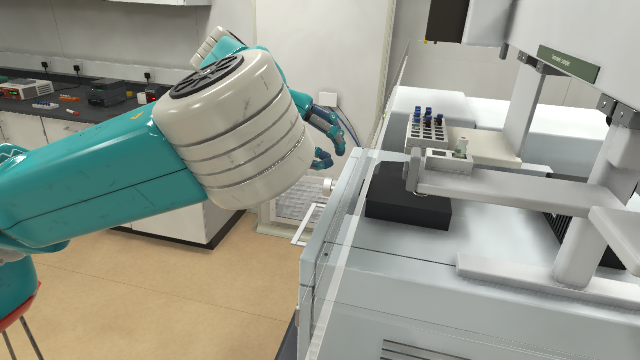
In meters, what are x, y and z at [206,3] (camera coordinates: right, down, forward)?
(-0.711, -1.106, 2.338)

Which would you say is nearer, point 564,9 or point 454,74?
point 564,9

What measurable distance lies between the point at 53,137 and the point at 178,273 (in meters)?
1.157

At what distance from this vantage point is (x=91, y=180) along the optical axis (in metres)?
0.281

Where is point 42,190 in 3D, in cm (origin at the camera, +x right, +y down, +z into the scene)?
(-21.8, 0.8, 29.3)

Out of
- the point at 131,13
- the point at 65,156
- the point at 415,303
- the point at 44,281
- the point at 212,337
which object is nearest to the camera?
the point at 65,156

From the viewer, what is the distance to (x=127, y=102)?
252.1 cm

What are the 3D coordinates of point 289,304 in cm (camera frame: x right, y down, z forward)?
(-17.2, 70.2, 210.4)

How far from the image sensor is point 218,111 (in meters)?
0.226

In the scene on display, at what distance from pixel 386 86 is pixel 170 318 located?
6.001ft

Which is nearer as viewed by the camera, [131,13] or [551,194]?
[551,194]

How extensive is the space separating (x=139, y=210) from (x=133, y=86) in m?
2.878

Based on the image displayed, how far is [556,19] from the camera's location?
0.513 meters

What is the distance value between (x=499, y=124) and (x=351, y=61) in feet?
4.589

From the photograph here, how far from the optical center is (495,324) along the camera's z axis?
0.451 m

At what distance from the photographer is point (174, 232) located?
2415 mm

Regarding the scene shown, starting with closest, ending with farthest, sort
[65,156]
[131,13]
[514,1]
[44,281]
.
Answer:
[65,156]
[514,1]
[44,281]
[131,13]

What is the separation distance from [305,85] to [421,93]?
4.268 ft

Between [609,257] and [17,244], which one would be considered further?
[609,257]

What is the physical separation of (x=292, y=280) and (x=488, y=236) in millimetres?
1861

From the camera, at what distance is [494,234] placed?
21.78 inches

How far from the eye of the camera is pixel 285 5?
2.061 meters

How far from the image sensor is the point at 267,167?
0.831ft
